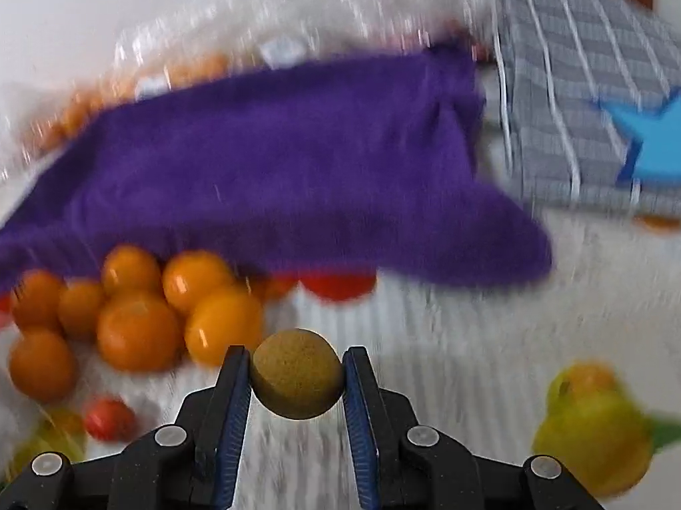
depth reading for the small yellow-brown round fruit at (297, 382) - 3.9 inches
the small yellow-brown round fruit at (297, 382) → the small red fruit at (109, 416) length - 4.1 inches
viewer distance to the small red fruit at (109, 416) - 6.1 inches
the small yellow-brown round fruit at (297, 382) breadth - 1.0 inches
